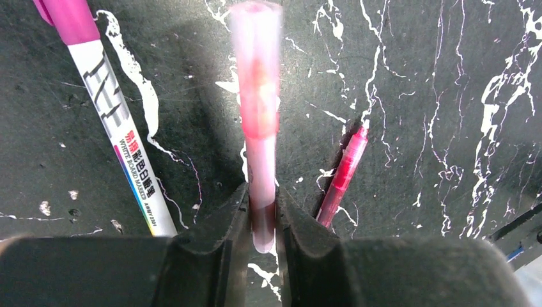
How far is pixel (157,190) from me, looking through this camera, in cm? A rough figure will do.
12 cm.
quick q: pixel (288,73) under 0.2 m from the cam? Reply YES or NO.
YES.
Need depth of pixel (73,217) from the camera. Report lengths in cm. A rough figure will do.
12 cm.
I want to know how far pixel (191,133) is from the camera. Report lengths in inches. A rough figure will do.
5 in.
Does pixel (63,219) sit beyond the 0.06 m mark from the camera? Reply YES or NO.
YES.
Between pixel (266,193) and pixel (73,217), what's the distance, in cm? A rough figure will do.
9 cm.
